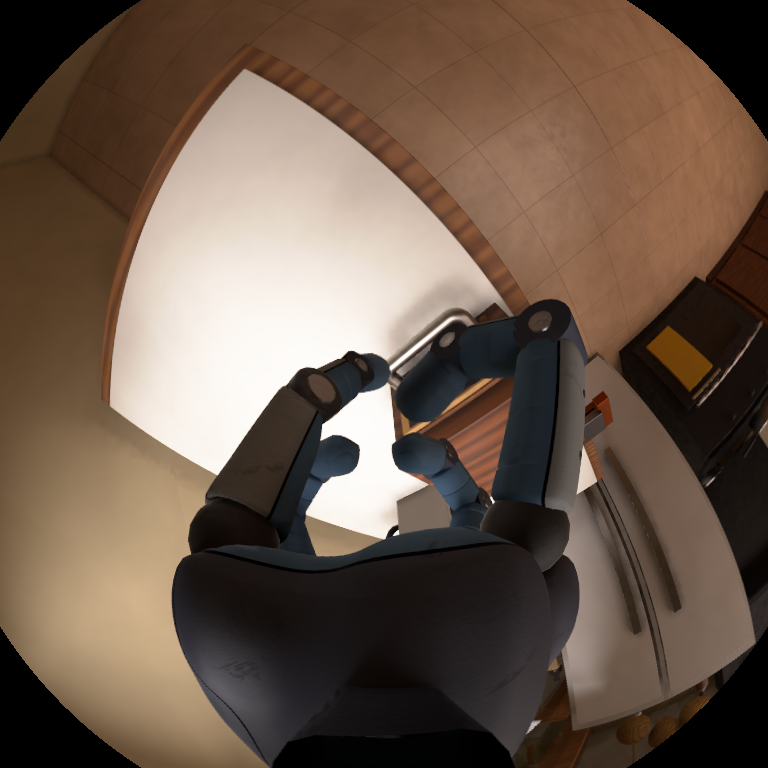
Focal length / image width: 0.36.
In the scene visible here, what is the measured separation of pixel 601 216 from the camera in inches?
31.55

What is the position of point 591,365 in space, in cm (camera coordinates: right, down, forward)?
(119.4, -10.6, 125.9)

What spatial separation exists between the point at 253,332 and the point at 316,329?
8.3cm

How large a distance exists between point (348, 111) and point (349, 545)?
3.207ft

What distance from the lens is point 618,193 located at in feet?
2.329

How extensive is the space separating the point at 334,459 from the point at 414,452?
33 millimetres

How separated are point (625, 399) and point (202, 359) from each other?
5.361ft

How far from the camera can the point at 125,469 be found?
1.301 feet

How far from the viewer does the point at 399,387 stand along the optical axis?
9.4cm

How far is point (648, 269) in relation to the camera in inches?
36.54

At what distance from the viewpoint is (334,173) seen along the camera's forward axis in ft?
0.682

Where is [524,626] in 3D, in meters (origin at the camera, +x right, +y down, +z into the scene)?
(0.016, 0.027, 0.019)

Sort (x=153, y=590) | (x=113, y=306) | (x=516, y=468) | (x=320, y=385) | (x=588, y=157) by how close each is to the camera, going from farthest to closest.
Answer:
1. (x=588, y=157)
2. (x=153, y=590)
3. (x=113, y=306)
4. (x=320, y=385)
5. (x=516, y=468)

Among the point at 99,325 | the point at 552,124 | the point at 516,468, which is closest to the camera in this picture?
the point at 516,468

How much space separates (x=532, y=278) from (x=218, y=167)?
1.202 meters

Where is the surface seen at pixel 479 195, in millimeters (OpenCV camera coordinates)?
(357, -705, 812)

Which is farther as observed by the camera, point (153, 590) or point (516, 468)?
point (153, 590)

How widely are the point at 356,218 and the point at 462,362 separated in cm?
22.9

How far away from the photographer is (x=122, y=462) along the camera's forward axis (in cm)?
39.8

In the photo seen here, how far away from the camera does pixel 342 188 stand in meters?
0.219

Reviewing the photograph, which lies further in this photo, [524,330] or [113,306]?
[113,306]

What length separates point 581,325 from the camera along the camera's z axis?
1172 mm

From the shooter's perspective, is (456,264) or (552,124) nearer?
(456,264)
